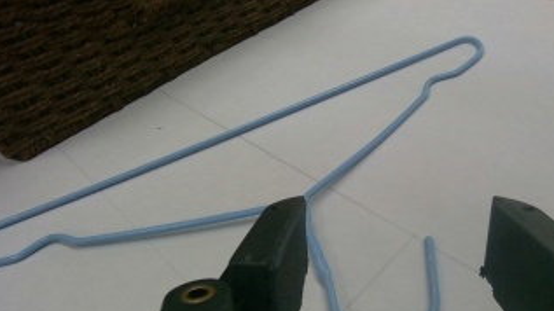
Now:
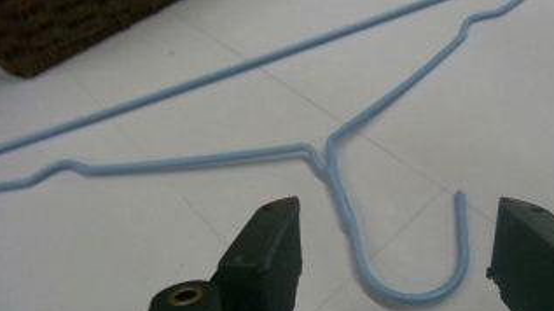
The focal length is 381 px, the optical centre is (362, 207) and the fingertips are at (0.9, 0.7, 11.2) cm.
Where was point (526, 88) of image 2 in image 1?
[485, 137]
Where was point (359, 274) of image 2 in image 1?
out of view
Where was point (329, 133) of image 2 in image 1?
[305, 191]
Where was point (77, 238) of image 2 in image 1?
[63, 309]
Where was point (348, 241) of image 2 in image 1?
[324, 293]
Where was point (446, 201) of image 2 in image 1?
[416, 248]
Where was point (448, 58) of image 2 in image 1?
[412, 116]
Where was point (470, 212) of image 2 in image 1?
[440, 255]
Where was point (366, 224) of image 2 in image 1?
[340, 275]
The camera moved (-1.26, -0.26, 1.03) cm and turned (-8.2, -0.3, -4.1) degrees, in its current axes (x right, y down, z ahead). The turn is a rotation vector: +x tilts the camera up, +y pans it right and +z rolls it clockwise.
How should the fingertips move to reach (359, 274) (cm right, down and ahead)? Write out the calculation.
In image 1: out of view, so can't triangulate
Depth ≈ 16.5 cm
Right of the camera = (x - centre x) × depth / focal length = (359 - 362) × 16.5 / 381 = -0.1 cm
Down from the camera = (y - centre y) × depth / focal length = (274 - 207) × 16.5 / 381 = 2.9 cm
Offset = (right, down, depth) - fingertips = (-0.1, 2.9, 16.5) - (0.9, 0.7, 11.2) = (-1.0, 2.2, 5.3) cm
Between the fingers? no
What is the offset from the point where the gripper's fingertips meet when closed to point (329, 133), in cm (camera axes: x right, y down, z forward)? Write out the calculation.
In image 1: (305, 191)
Lens distortion: small
With the camera's turn undone = (305, 191) rotated by (8.2, 0.3, 4.1) degrees = (309, 132)
Shift in x = 309 - 329 = -20 px
Pixels from centre = 309 - 362 = -53 px
Depth = (focal length × move right - pixels from centre × move ahead) / shift = (381 × (-1.26) - (-53) × 1.03) / (-20) = (-480.06 - (-54.59)) / (-20) = -425.47 / (-20) = 21.3 cm
Right of the camera = (x - centre x) × depth / focal length = (329 - 362) × 21.3 / 381 = -1.8 cm
Down from the camera = (y - centre y) × depth / focal length = (133 - 207) × 21.3 / 381 = -4.1 cm
Offset = (right, down, depth) - fingertips = (-1.8, -4.1, 21.3) - (0.9, 0.7, 11.2) = (-2.7, -4.8, 10.1) cm
Between the fingers? no
